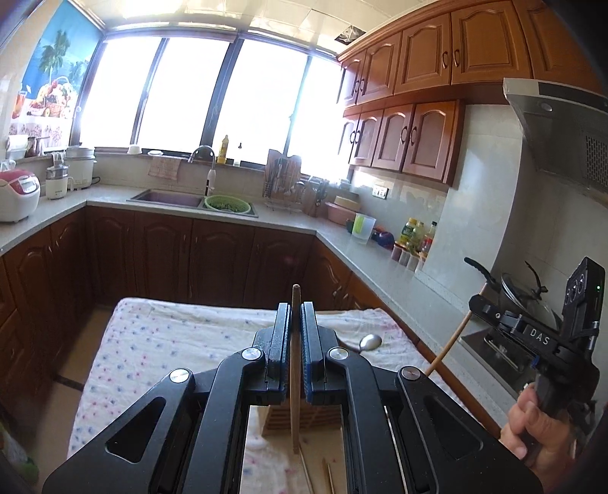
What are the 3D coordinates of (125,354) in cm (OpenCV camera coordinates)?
(-32.3, 20.3, 33.5)

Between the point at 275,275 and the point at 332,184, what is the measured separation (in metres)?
0.954

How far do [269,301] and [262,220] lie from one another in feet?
1.747

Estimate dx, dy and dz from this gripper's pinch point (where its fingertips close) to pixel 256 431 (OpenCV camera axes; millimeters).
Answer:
(-56, 253, 155)

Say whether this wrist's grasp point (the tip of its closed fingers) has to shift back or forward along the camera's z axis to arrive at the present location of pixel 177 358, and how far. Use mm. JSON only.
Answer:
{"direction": "forward", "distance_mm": 252}

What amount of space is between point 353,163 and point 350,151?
0.398 ft

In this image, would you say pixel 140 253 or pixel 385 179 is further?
pixel 385 179

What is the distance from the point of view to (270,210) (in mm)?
1622

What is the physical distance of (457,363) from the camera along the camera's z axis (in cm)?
44.2

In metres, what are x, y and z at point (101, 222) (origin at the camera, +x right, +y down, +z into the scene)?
(-1.097, -0.158, 1.014)

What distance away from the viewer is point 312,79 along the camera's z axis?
1695 mm

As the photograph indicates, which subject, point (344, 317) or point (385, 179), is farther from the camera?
point (385, 179)

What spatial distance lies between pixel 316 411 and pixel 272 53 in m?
2.309

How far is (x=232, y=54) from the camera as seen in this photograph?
1.421 m

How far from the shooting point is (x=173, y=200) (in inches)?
57.10

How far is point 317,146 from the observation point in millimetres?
1928

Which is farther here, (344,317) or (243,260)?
(243,260)

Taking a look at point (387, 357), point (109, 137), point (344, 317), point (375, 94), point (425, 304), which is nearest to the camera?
point (387, 357)

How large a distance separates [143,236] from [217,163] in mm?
784

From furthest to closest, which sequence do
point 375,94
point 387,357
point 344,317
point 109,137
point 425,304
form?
point 109,137 → point 375,94 → point 425,304 → point 344,317 → point 387,357

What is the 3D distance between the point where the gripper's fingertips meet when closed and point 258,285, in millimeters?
1332

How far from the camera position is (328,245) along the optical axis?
1221mm

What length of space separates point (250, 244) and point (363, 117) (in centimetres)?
121.0

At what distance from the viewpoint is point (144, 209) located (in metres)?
1.079

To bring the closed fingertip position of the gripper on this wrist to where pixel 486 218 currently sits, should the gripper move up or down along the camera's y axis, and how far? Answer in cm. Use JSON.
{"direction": "up", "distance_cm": 15.5}

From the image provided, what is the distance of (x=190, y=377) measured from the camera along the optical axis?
0.196ft

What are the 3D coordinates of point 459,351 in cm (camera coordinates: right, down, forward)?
(46.8, 28.6, 48.9)
